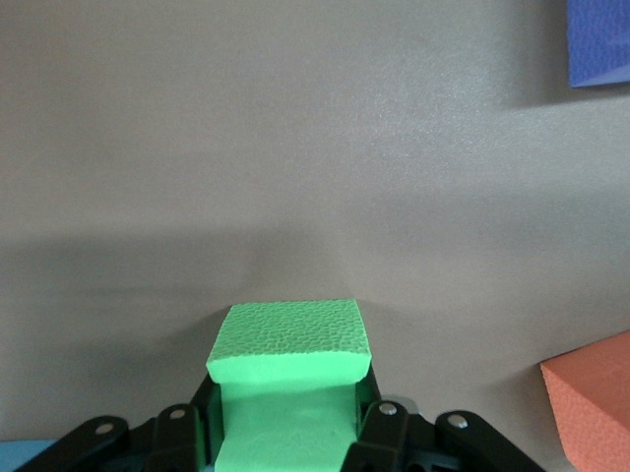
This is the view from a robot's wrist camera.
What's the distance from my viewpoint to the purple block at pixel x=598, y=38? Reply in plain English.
It's 0.158 m away.

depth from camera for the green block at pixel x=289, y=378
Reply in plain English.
Looks like 0.133 m.

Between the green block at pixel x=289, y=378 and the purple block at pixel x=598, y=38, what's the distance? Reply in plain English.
approx 0.186 m

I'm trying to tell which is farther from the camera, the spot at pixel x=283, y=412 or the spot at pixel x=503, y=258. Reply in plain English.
Probably the spot at pixel x=503, y=258.

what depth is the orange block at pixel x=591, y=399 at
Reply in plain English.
I'd estimate 0.161 m.

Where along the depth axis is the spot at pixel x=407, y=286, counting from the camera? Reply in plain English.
Close to 0.189 m.

